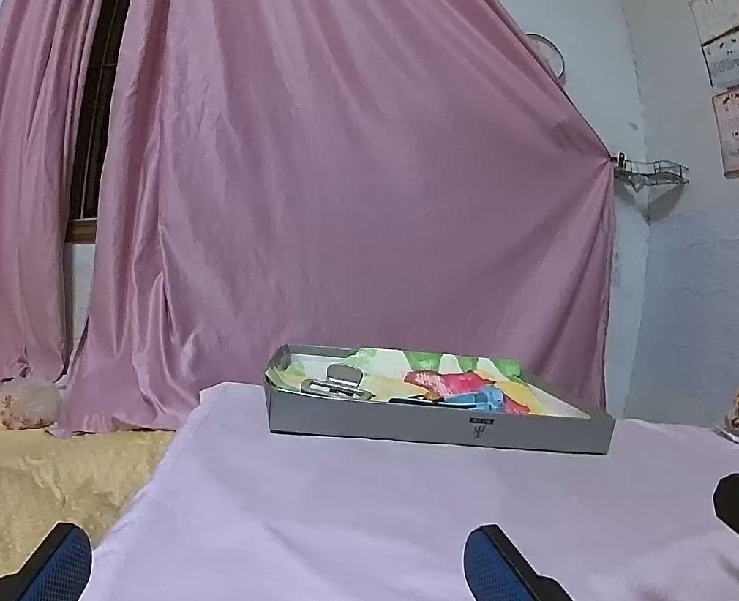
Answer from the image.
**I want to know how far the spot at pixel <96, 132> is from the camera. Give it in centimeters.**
123.5 centimeters

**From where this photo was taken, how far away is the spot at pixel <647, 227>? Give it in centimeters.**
146.3 centimeters

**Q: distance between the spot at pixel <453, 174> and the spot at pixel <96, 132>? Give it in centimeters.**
113.1 centimeters

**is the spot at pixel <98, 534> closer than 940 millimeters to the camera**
yes

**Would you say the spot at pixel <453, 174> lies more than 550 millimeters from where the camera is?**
yes

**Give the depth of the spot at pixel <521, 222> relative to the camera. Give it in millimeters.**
1302 millimeters

